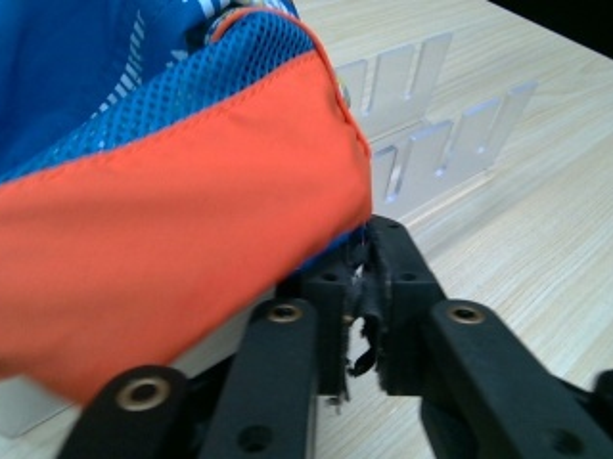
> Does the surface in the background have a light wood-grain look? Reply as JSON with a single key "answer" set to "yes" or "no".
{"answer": "yes"}
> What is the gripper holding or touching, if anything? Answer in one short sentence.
The gripper is holding the edge of a blue and orange fabric item.
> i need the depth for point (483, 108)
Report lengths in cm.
22.0
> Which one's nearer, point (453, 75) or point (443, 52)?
point (443, 52)
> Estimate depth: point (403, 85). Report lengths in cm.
27.2
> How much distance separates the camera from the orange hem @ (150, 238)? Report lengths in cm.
7.3
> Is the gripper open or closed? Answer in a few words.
Closed, or nearly so
